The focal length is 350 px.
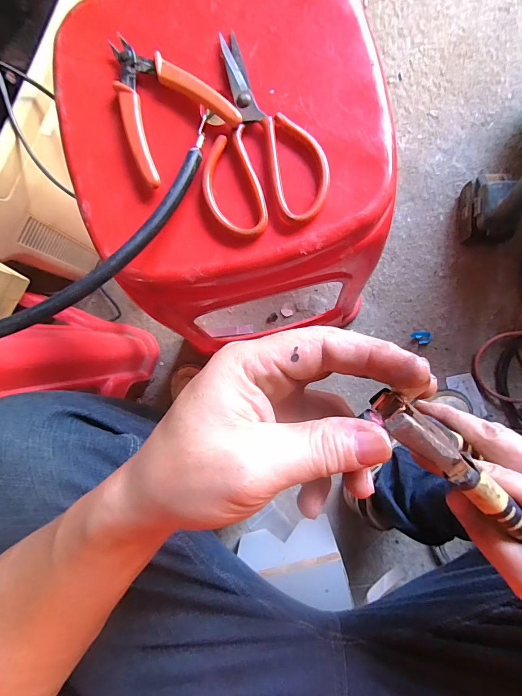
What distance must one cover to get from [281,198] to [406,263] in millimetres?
498

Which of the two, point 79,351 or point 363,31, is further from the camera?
point 79,351

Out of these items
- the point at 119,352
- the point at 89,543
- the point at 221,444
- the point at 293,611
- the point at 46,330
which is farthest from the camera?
the point at 119,352

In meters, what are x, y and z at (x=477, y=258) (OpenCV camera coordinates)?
(0.411, -0.169, 0.670)

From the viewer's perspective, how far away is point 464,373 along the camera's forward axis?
66.9 cm

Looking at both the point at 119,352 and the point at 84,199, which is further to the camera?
the point at 119,352

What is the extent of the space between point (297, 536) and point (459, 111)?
85.7 cm

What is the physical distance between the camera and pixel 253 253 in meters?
0.275

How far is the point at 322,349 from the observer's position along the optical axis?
0.152 metres

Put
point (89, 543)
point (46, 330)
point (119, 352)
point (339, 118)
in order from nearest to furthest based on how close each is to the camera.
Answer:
point (89, 543) < point (339, 118) < point (46, 330) < point (119, 352)

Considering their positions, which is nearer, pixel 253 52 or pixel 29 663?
pixel 29 663

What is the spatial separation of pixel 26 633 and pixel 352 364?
22.6cm

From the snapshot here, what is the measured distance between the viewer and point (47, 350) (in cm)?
44.3

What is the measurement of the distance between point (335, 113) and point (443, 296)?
506 millimetres

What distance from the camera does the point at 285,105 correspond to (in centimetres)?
27.8

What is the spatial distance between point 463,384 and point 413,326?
14.0cm

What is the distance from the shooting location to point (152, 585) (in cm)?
28.9

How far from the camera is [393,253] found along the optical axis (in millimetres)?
685

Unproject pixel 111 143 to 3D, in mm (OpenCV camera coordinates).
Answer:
(-121, -165, 285)

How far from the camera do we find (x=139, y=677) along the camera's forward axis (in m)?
0.292

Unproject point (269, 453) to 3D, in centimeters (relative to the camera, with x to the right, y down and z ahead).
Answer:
(0.4, 4.2, 14.3)

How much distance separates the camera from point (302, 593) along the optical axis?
0.469m

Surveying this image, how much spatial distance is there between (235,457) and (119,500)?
6.5 centimetres
